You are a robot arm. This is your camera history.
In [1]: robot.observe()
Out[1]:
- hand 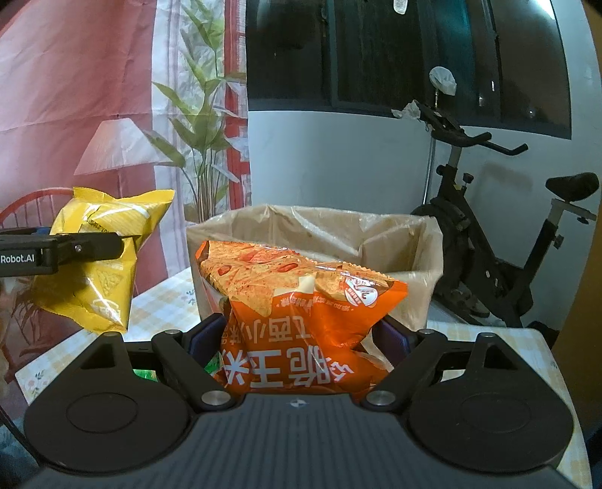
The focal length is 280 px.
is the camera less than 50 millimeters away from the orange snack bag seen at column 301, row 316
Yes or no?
No.

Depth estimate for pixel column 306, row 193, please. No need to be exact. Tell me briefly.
Somewhere near 1339 millimeters.

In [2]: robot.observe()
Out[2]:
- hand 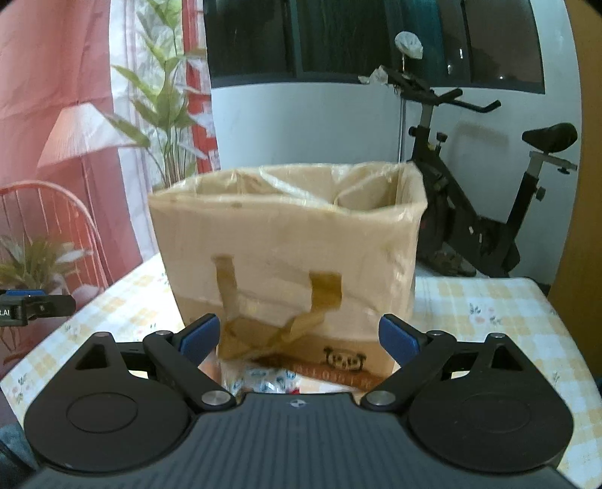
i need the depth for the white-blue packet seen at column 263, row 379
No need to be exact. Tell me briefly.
I'd say 272 millimeters.

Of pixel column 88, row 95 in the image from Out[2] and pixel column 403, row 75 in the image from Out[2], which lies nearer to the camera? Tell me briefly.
That's pixel column 88, row 95 in the image from Out[2].

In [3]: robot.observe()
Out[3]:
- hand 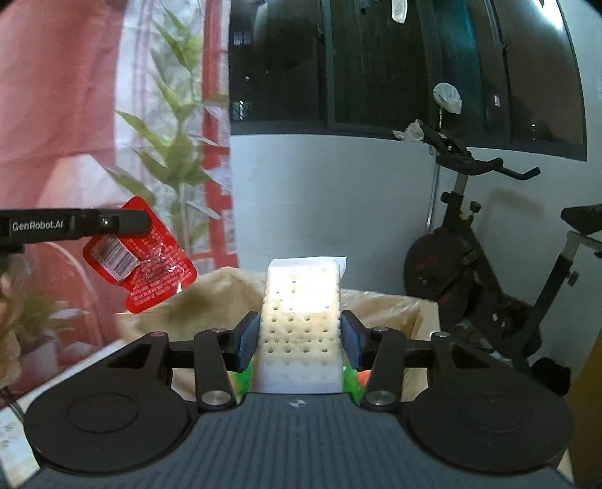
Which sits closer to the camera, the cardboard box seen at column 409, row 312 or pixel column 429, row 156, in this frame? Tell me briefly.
The cardboard box seen at column 409, row 312, it seems.

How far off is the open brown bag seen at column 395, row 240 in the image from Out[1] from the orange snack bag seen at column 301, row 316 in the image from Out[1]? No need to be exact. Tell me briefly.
Somewhere around 330 millimeters.

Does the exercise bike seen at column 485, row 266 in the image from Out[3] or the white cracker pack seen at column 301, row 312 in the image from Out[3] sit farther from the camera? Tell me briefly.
The exercise bike is farther.

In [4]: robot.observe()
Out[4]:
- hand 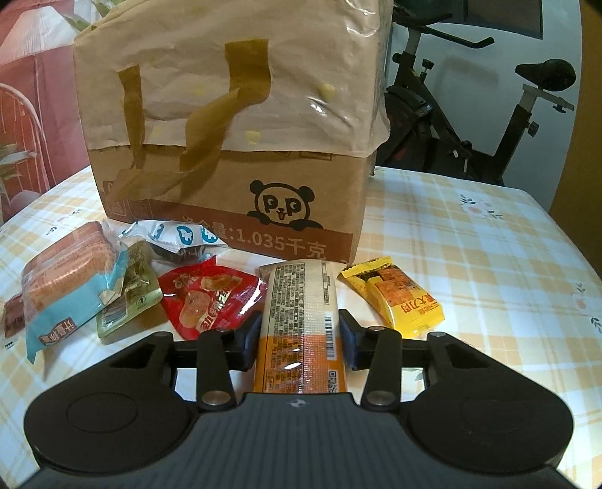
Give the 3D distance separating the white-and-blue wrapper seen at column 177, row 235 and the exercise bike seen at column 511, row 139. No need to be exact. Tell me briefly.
Around 1044 millimeters.

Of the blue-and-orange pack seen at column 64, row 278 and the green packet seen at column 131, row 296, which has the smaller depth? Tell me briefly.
Pretty sure it's the blue-and-orange pack.

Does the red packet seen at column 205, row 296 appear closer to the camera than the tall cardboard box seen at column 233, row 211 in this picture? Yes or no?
Yes.

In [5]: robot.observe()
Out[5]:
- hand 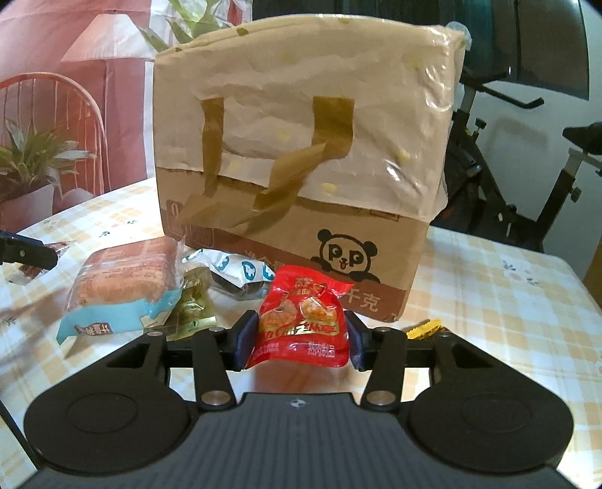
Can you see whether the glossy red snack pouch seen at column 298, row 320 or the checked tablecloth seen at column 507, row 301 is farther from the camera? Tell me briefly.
I'd go with the checked tablecloth.

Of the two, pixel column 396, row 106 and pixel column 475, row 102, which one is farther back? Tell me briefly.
That would be pixel column 475, row 102.

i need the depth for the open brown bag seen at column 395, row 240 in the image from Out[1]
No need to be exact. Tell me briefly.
395 millimeters or so.

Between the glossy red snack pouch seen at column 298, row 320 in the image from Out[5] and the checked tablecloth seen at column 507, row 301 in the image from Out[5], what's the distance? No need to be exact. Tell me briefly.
About 245 millimeters apart.

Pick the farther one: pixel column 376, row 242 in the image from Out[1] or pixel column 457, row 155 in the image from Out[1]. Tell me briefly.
I'd go with pixel column 457, row 155 in the image from Out[1].

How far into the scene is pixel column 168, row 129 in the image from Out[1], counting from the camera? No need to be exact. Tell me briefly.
I'd say 632 millimeters.

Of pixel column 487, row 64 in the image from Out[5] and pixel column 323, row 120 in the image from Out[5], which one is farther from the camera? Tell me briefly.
Pixel column 487, row 64 in the image from Out[5] lies farther out.

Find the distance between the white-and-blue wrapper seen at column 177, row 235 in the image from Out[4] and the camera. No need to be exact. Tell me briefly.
180 millimeters or so.

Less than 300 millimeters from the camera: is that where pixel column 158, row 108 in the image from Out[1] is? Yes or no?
No.

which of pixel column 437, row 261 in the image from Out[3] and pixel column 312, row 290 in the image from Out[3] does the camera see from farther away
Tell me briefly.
pixel column 437, row 261 in the image from Out[3]

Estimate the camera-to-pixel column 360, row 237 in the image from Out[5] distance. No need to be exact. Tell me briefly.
Roughly 192 millimeters.

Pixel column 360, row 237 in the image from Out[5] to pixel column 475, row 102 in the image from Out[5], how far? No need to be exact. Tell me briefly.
About 1491 millimeters apart.

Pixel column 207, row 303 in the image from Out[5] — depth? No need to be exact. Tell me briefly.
The camera is 206 millimeters from pixel column 207, row 303 in the image from Out[5].

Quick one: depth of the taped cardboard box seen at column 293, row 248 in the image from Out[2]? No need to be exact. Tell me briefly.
I'd estimate 238 millimeters.

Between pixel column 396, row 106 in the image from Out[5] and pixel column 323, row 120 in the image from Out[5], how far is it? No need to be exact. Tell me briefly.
roughly 49 millimeters

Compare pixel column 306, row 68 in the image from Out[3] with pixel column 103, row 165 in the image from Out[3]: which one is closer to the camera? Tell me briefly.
Should be pixel column 103, row 165 in the image from Out[3].

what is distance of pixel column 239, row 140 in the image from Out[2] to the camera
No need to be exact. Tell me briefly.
The depth is 1158 millimeters.

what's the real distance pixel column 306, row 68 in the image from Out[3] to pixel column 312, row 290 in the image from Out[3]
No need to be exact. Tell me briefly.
Roughly 1456 millimeters.

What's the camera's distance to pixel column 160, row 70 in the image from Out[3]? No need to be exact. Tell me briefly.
545 millimeters.

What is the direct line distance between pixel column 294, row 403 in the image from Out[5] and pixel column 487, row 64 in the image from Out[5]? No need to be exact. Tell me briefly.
Somewhere around 1861 millimeters.

